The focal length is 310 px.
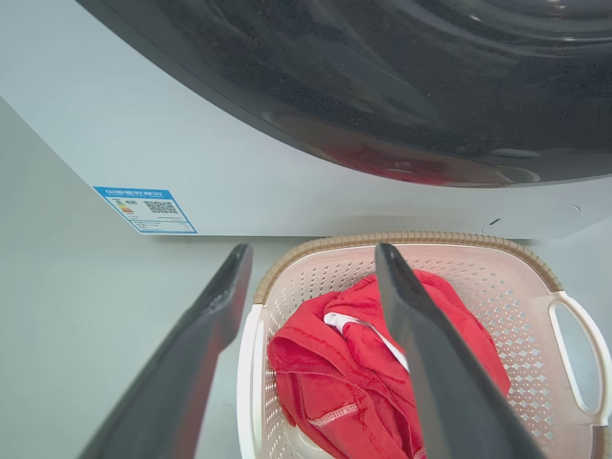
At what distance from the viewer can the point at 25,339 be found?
1.048 feet

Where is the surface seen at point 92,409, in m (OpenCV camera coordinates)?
(-0.218, 0.184, 0.305)

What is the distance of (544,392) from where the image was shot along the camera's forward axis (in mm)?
256

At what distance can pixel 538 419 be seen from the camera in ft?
0.838

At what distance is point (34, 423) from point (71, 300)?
0.409 feet

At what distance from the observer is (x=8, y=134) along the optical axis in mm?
408

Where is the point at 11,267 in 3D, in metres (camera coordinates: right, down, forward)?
(-0.335, 0.043, 0.346)

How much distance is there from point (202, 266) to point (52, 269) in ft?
0.547

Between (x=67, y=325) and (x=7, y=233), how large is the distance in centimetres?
13.8

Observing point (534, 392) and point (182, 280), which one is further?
point (182, 280)

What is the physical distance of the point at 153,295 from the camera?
36.4 centimetres

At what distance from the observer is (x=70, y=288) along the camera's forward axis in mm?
348

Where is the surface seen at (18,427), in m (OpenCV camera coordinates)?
(-0.282, 0.194, 0.285)

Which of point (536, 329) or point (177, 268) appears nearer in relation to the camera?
point (536, 329)

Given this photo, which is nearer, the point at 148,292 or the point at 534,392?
the point at 534,392

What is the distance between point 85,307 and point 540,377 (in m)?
0.466

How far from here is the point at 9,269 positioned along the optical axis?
344 mm

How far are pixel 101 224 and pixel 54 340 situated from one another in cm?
14.1

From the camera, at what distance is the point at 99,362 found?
1.063 feet

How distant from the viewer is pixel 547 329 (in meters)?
0.266

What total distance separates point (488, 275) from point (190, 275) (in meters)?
0.335
